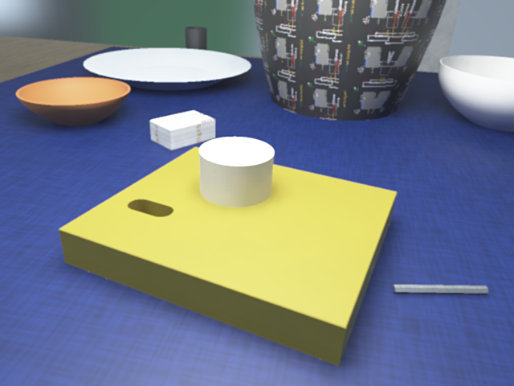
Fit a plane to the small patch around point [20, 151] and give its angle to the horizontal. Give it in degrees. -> 0
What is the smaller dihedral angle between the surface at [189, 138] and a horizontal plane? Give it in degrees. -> 90
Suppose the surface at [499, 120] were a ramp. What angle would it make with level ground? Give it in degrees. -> 42
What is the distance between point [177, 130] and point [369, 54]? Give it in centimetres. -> 22.0
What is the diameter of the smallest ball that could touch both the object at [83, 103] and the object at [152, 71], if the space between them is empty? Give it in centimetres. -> 4.0
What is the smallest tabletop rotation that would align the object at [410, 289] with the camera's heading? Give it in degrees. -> 87
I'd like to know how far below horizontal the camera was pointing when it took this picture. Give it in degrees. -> 28
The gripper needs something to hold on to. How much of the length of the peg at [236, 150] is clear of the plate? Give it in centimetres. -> 2.9
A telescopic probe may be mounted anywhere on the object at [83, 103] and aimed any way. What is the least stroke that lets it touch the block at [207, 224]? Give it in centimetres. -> 13.5
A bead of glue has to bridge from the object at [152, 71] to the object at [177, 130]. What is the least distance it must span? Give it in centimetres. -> 11.5
